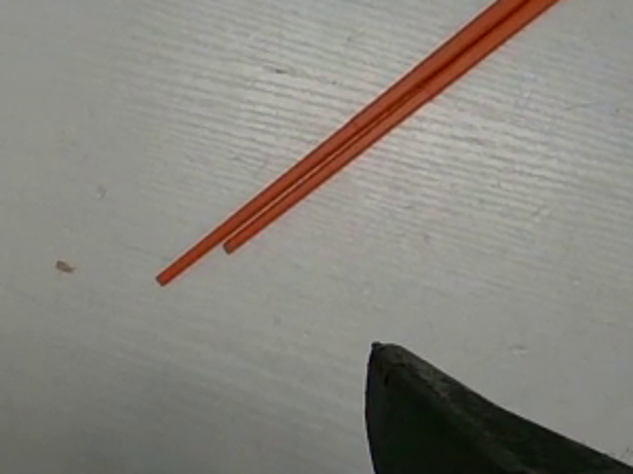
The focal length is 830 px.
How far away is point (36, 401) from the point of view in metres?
0.282

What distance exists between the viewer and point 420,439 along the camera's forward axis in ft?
0.392

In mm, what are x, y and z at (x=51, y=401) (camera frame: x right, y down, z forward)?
(-94, 59, 283)

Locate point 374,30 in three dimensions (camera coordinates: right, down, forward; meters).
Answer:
(0.019, -0.070, 0.292)

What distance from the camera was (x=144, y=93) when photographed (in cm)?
28.8

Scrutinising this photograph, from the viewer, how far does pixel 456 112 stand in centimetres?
29.3

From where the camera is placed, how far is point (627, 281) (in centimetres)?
29.4

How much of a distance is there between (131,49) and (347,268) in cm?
10.7

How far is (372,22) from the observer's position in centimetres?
29.2

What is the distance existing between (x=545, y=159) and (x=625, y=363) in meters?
0.072

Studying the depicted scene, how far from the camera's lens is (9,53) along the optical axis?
0.937 ft

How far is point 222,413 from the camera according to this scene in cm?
28.6

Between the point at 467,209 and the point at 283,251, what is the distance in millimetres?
63

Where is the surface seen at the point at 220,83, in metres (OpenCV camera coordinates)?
(-0.034, -0.054, 0.289)

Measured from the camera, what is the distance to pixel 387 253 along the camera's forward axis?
0.952 feet

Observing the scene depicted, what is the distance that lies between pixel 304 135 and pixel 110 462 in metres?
0.133

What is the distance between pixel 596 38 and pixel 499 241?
0.074m
